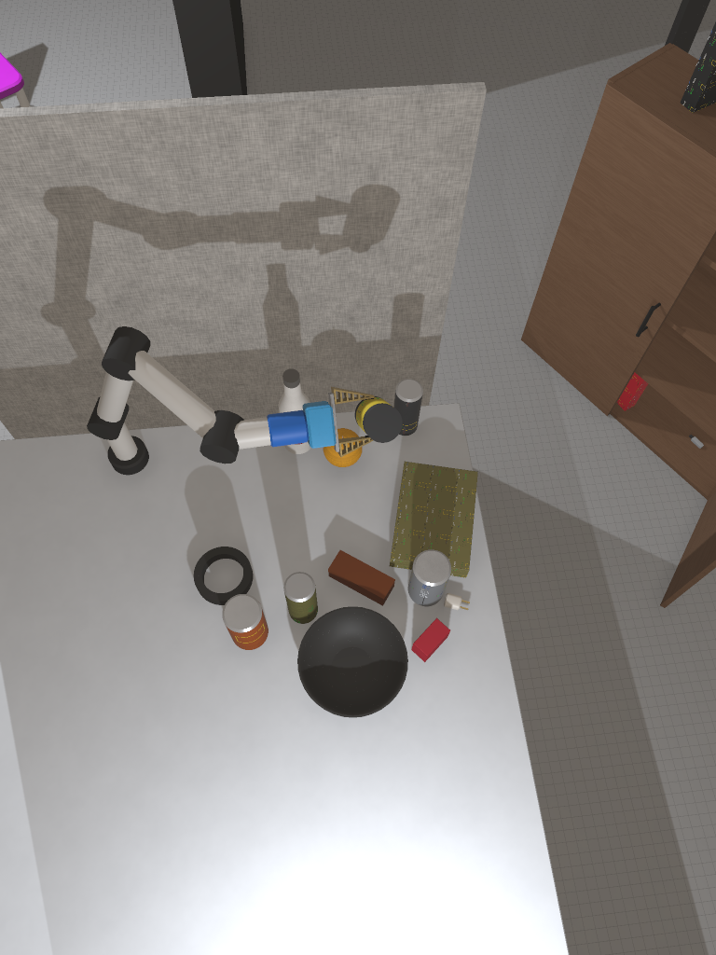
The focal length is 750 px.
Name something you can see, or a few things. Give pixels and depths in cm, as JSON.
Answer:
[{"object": "block", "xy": [361, 577], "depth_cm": 134.7}, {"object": "can", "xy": [245, 621], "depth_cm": 122.2}]

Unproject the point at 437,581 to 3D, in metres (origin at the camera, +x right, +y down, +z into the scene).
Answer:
(0.135, 0.176, 1.259)

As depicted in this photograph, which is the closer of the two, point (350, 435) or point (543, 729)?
point (350, 435)

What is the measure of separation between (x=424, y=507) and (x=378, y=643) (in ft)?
0.886

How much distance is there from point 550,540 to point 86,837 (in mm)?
1398

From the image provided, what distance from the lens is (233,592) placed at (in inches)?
53.01

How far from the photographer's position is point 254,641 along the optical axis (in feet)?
4.192

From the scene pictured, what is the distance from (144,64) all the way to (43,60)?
0.417m

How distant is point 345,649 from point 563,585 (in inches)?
36.60

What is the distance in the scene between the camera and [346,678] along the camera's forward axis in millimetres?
1299

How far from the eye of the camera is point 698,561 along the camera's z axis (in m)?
1.861

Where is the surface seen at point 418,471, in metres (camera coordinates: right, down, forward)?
(0.117, -0.012, 1.447)

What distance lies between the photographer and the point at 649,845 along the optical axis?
1.752m

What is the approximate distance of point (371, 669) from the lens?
4.288 ft

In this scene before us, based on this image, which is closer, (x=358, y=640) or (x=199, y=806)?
(x=199, y=806)

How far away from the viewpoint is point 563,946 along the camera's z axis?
112.5 cm

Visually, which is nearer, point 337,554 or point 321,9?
point 337,554

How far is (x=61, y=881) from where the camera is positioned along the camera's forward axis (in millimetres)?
1154
